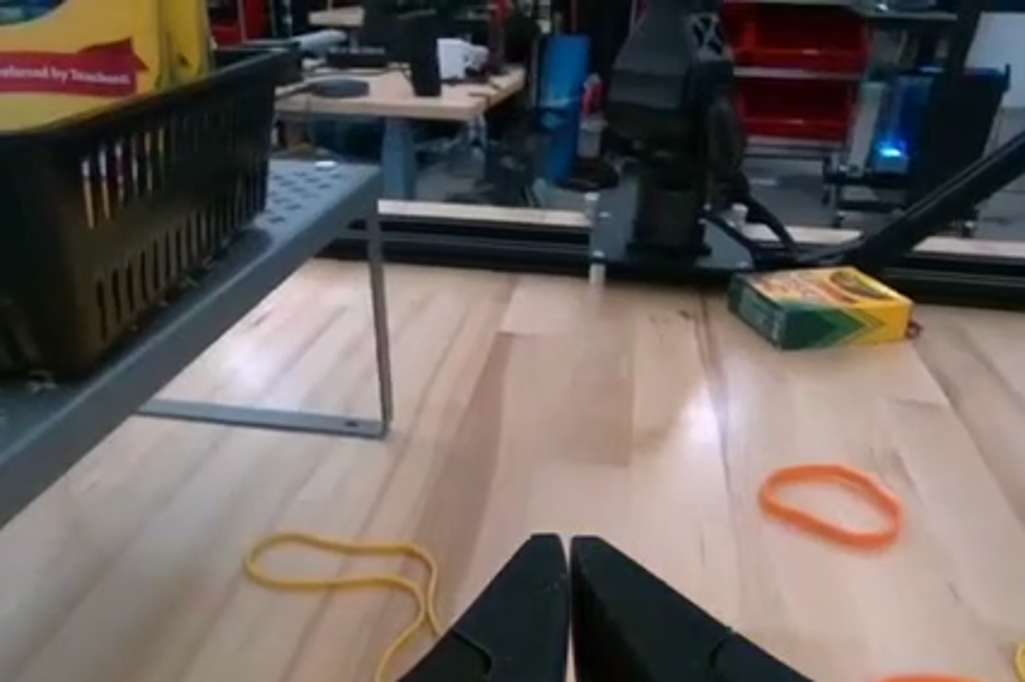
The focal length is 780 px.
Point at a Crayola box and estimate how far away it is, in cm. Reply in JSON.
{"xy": [816, 304], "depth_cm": 50.9}
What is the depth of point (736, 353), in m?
0.507
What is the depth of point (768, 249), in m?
0.605
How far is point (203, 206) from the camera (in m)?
0.213
